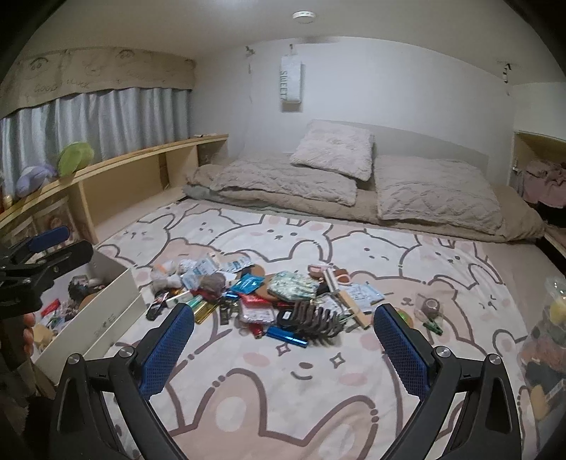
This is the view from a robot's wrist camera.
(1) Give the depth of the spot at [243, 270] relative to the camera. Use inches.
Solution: 21.6 in
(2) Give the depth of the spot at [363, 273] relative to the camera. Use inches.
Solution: 22.0 in
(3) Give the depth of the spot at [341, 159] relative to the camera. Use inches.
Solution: 36.9 in
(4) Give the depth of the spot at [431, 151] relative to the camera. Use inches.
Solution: 38.0 in
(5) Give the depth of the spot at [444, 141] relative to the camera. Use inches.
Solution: 35.8 in
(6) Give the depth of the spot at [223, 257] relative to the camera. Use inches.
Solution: 25.2 in
